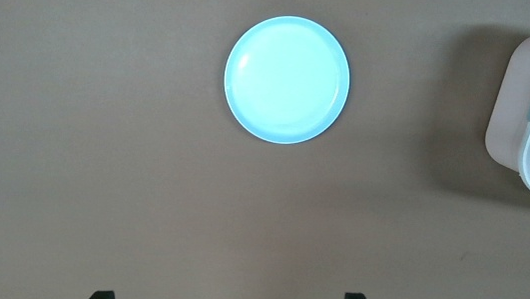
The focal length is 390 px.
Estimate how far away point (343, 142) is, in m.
0.609
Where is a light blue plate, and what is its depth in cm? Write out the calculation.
Pixel: (286, 78)
Endpoints: (286, 16), (286, 143)
Size in the image = 143 - 16 = 127 px
Physical size ~ 18.6 cm
Distance = focal length * physical size / size in the image = 390 * 18.6 / 127 = 57.1 cm
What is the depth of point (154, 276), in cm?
67.3
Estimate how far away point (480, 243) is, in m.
0.632
